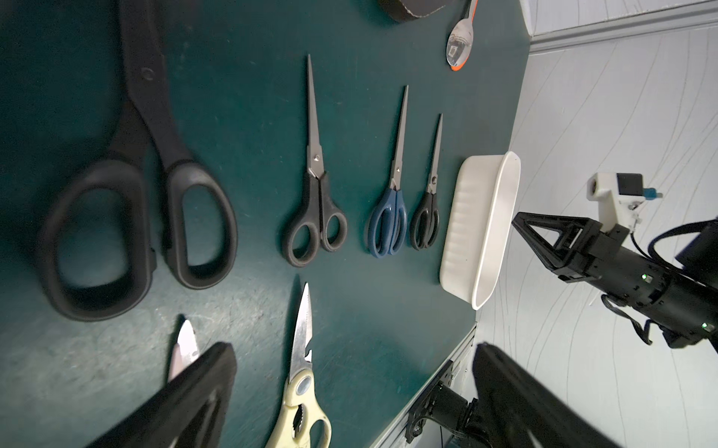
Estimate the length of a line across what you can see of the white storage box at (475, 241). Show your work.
Actual size ~ 21.2 cm
Edge pixels: (464, 299), (493, 155)
Apparent size = sqrt((493 - 464)**2 + (299 - 155)**2) = 147 px
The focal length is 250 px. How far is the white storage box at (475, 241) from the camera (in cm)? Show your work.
Depth = focal length * actual size / apparent size = 250 * 21.2 / 147 = 36.1 cm
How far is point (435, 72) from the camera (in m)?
0.297
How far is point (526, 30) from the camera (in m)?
0.562
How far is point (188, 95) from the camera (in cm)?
12.4
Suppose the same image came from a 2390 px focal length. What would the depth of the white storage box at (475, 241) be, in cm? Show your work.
Depth = focal length * actual size / apparent size = 2390 * 21.2 / 147 = 344.7 cm
